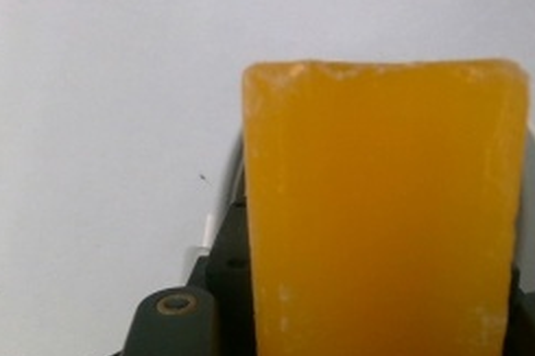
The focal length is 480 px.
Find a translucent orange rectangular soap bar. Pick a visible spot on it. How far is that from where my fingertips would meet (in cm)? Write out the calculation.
Where the fingertips would meet: pixel (331, 224), depth ~ 10.8 cm
Translucent orange rectangular soap bar: pixel (385, 143), depth ~ 6.6 cm
Ahead = object depth - fingertip depth = 6.6 - 10.8 = -4.2 cm
Right of the fingertips ~ 0.6 cm
Down from the fingertips ~ -1.0 cm
Total distance = sqrt(ahead**2 + right**2 + down**2) = sqrt((-4.2)**2 + 0.6**2 + (-1.0)**2) = 4.4 cm
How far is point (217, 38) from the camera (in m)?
0.186
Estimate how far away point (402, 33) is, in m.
0.173
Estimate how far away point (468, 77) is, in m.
0.065
